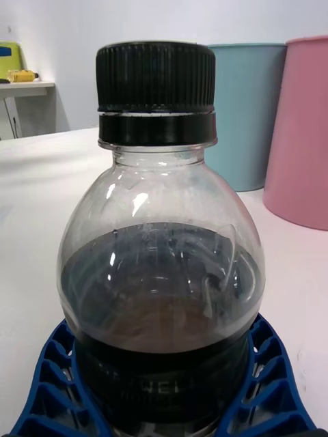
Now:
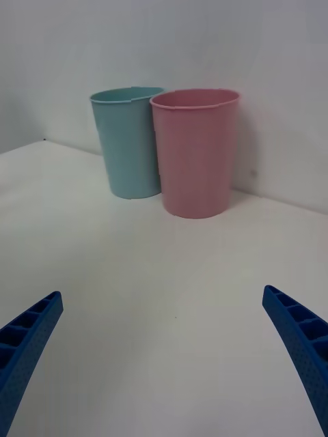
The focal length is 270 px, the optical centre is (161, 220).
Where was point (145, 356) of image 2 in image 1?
out of view
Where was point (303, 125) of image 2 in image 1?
out of view
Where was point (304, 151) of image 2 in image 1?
out of view
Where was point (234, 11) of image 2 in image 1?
out of view
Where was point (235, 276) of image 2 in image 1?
out of view
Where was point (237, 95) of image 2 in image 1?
out of view
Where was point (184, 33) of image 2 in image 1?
out of view
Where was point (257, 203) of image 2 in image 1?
out of view
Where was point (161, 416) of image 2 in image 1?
out of view
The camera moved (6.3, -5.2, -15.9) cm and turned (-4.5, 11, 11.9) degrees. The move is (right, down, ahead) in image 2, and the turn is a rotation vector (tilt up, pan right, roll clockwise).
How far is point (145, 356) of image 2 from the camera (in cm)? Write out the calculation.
Same point in image 1: out of view, so can't triangulate
Depth by eye: about 32.6 cm
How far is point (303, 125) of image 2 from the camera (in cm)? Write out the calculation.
Same point in image 1: out of view, so can't triangulate
Depth by eye: about 48.5 cm
